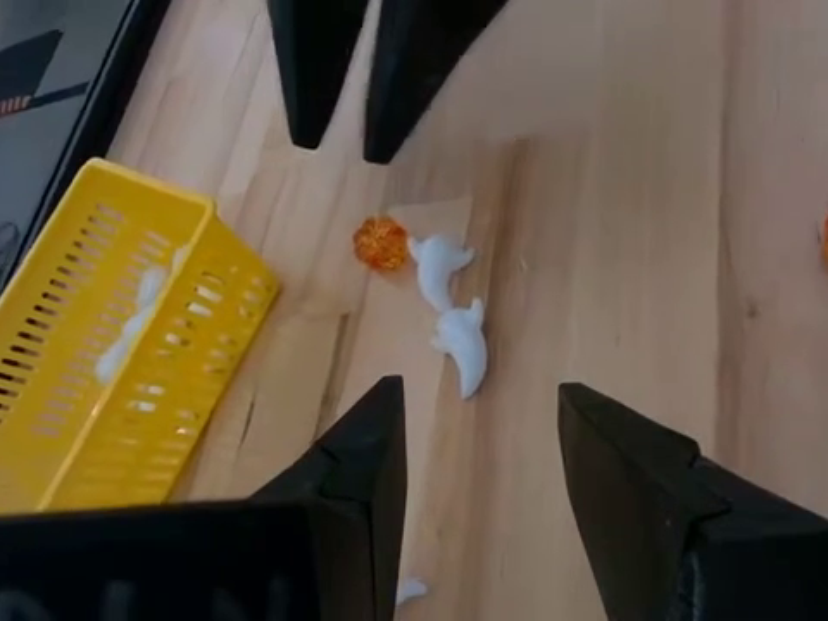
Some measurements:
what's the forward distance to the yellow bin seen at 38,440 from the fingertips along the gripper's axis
about 13 cm
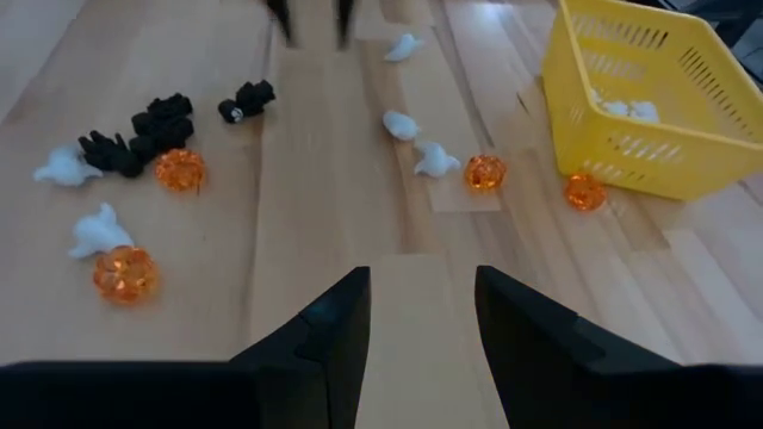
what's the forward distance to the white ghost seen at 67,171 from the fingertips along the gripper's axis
about 8 cm
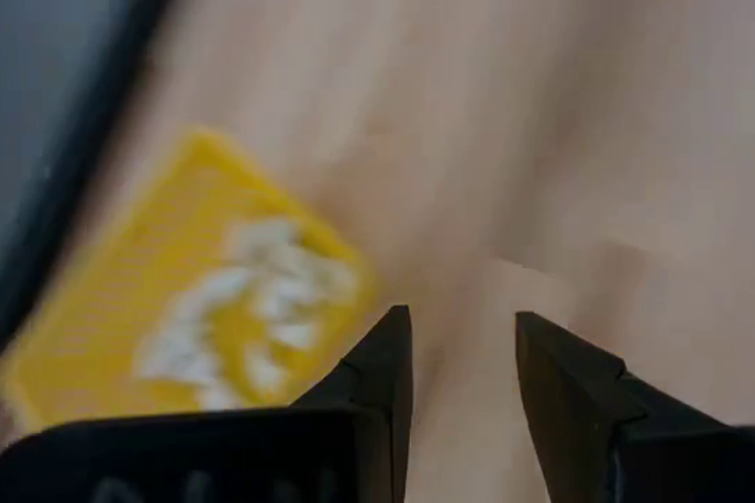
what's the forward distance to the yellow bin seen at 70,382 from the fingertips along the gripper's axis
about 8 cm
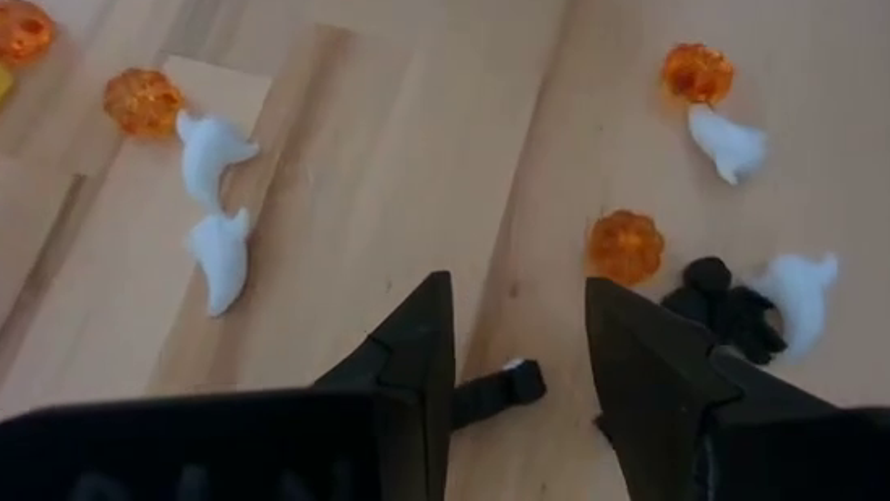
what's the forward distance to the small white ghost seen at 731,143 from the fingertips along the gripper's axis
about 7 cm
